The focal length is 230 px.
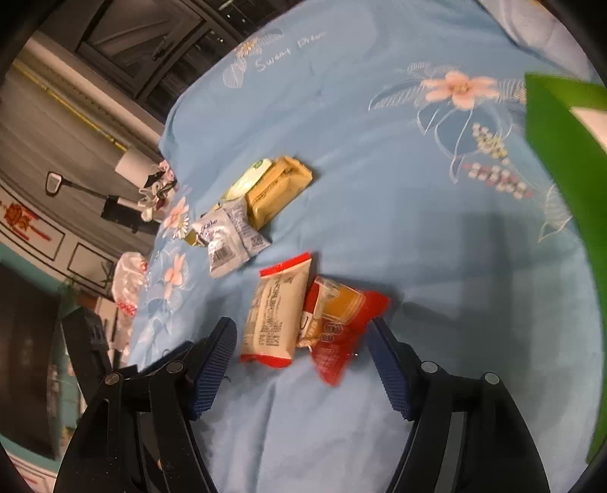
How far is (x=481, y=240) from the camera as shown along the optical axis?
124mm

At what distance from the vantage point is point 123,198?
1.02m

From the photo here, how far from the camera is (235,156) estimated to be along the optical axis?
42.6 cm

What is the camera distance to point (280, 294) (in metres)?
0.18

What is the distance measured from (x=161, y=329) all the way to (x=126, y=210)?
3.736 ft

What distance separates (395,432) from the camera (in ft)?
0.34

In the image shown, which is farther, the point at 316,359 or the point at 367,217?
the point at 367,217

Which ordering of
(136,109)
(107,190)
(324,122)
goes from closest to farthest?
(324,122), (136,109), (107,190)

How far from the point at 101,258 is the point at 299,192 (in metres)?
2.35

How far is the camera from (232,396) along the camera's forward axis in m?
0.18

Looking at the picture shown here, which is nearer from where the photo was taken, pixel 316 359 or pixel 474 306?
pixel 474 306

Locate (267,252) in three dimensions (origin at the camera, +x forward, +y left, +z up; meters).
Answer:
(0.248, 0.037, 0.007)

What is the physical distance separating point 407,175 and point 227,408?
0.895 feet

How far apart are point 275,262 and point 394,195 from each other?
0.13m

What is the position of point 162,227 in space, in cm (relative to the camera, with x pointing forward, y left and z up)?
(51.8, 35.6, 8.0)

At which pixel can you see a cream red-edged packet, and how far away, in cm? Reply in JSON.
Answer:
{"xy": [274, 314], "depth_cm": 17.4}

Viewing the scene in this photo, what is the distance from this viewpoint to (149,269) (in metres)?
0.45

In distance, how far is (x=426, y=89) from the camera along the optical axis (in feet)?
0.70
